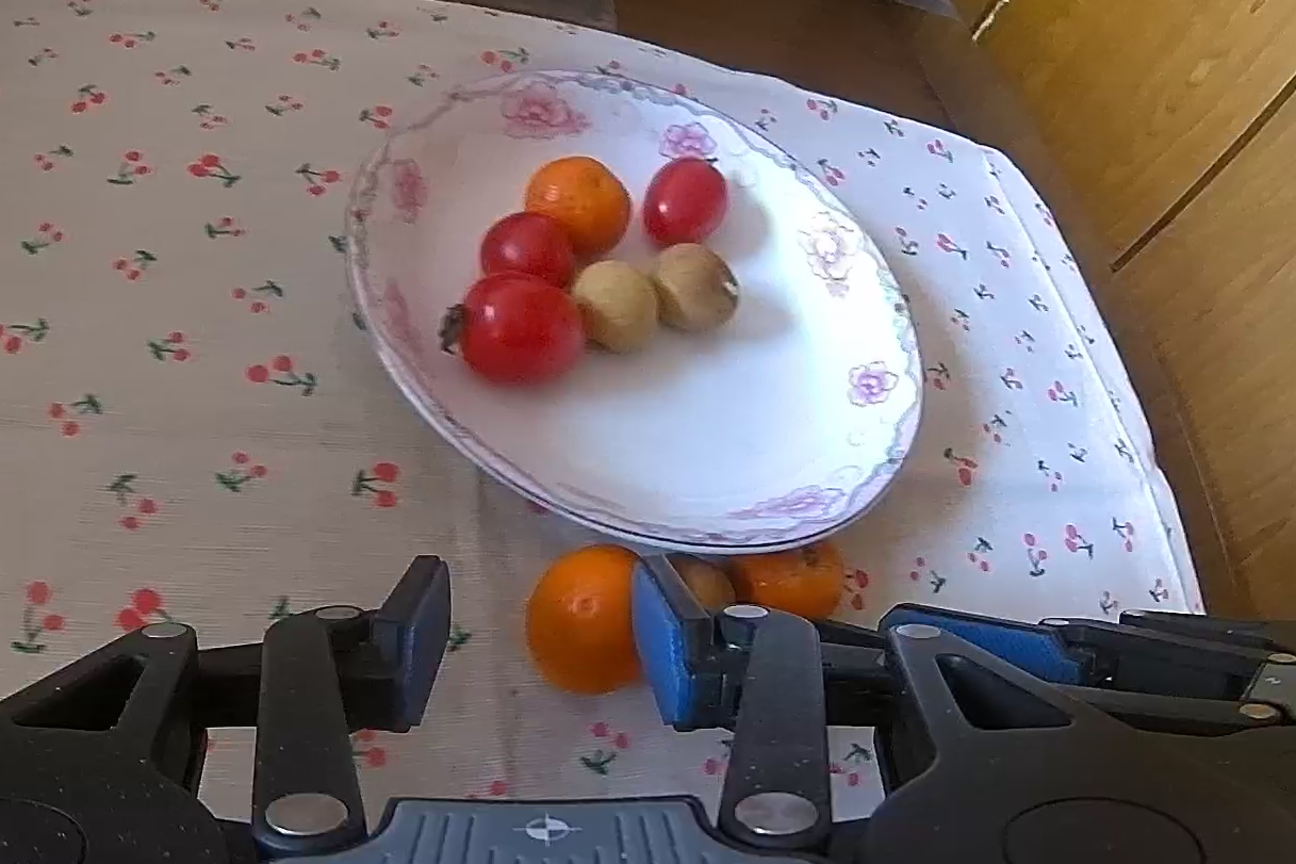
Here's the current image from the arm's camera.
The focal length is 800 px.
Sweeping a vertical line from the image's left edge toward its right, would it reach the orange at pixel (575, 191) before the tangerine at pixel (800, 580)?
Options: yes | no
yes
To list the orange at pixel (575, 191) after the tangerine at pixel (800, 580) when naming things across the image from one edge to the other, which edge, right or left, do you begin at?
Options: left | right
right
